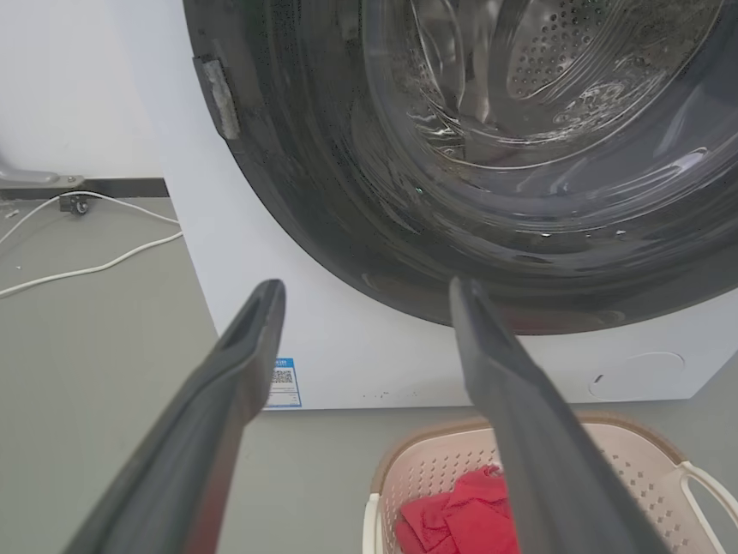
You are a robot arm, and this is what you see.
Input: Where in the image can you see the basket? If it isn't there, say "None".
Output: [645, 466]
Input: farther from camera: the spot at pixel [358, 341] than the spot at pixel [81, 416]?
Output: No.
